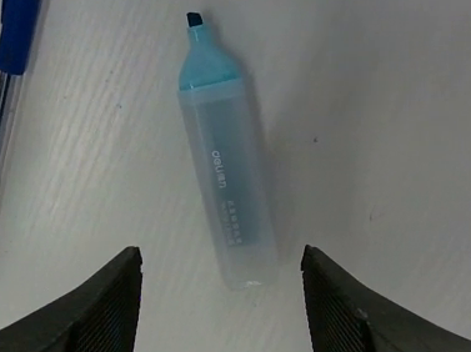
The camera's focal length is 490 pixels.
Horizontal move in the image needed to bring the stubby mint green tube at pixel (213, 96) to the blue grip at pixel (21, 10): left.
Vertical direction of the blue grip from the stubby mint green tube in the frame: up
